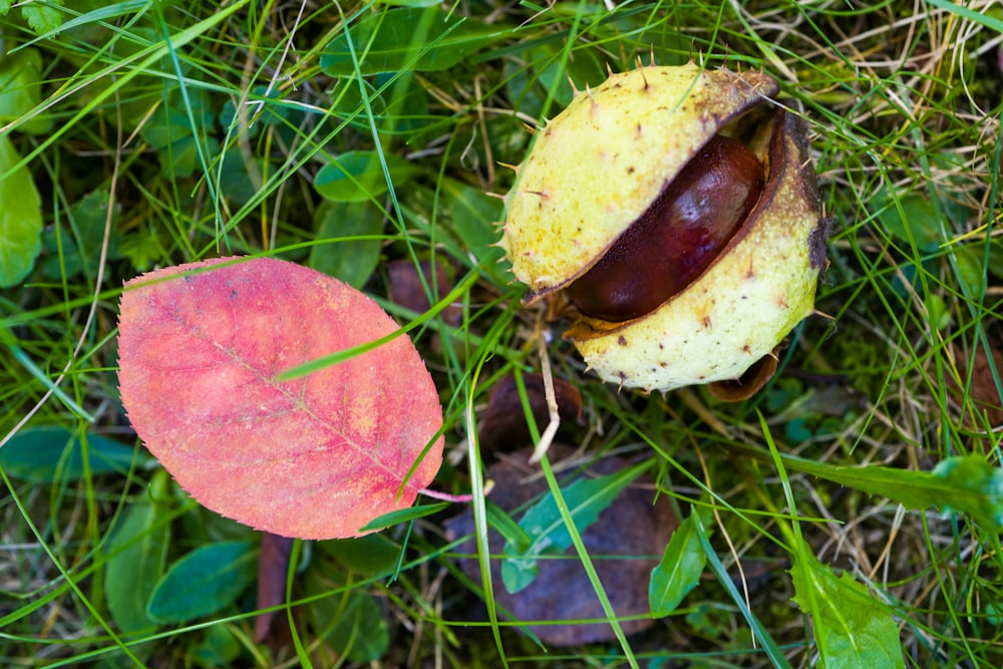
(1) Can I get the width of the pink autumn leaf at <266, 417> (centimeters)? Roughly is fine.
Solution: I'd estimate 4cm.
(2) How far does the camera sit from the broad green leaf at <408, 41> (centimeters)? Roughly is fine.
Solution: 19cm.
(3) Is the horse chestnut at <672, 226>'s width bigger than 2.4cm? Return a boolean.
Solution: true
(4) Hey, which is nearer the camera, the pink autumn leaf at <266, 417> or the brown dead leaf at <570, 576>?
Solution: The pink autumn leaf is closer to the camera.
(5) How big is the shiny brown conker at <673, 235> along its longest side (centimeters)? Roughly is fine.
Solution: It comes to about 4cm.
